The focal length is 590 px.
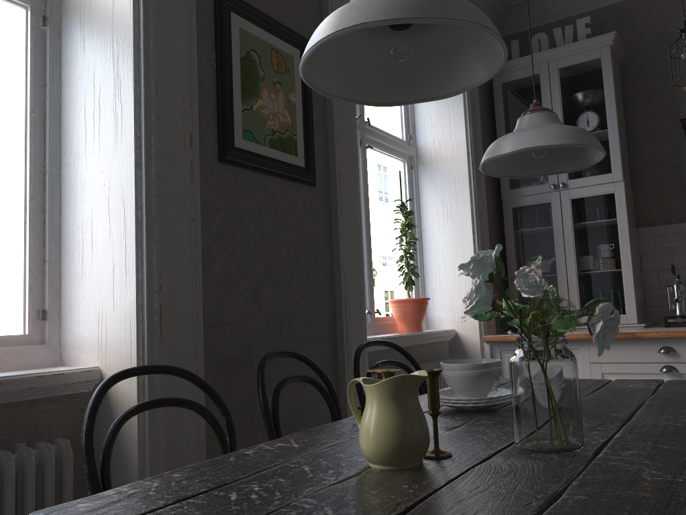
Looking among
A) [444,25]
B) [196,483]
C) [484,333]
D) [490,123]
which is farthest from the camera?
[490,123]

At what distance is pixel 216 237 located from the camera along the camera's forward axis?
75.5 inches

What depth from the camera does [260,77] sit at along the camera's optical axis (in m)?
2.18

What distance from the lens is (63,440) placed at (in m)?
1.56

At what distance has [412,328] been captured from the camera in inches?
137

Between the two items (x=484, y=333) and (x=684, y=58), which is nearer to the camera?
(x=684, y=58)

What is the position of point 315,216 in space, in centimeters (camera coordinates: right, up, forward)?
(-21, 17, 239)

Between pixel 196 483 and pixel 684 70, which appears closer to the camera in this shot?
pixel 196 483

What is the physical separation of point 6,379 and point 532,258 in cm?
328

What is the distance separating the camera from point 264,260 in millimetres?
2107

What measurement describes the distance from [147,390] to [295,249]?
819 millimetres

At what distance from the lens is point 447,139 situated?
12.9ft

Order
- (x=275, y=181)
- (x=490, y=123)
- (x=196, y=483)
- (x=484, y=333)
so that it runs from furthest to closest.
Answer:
1. (x=490, y=123)
2. (x=484, y=333)
3. (x=275, y=181)
4. (x=196, y=483)

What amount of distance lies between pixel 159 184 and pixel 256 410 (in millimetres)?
816

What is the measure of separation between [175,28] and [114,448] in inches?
49.2

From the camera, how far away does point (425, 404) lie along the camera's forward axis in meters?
1.84

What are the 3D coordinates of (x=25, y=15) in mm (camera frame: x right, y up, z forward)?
(-1094, 773, 1894)

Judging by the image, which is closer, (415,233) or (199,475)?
(199,475)

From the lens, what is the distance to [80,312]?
1.77 meters

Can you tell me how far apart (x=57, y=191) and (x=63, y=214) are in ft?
0.26

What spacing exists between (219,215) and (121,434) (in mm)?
720

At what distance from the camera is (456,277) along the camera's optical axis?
151 inches

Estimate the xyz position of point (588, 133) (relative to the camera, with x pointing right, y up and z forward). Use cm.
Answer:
(64, 36, 172)
